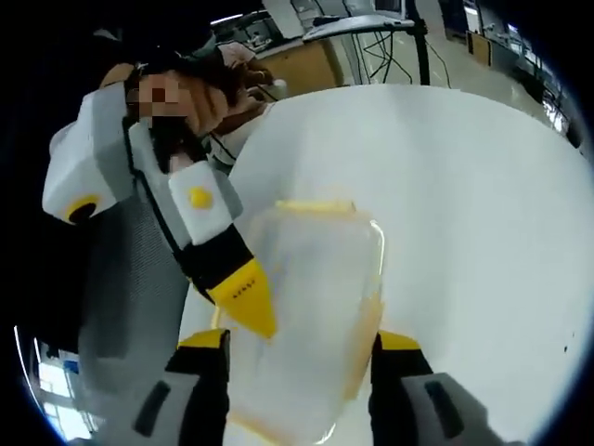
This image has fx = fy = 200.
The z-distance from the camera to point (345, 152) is 0.250 meters.
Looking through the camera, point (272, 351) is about 0.179 meters away.
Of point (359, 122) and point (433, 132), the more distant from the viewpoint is point (359, 122).
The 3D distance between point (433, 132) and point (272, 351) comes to 0.364 meters.
